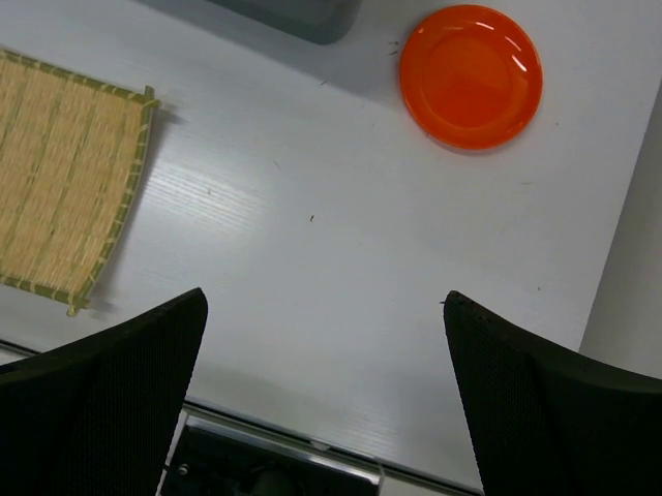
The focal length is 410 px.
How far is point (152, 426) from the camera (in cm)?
10.6
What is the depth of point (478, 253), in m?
0.424
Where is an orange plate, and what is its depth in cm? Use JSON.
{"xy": [470, 64], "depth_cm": 42.8}
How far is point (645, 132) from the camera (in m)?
0.445
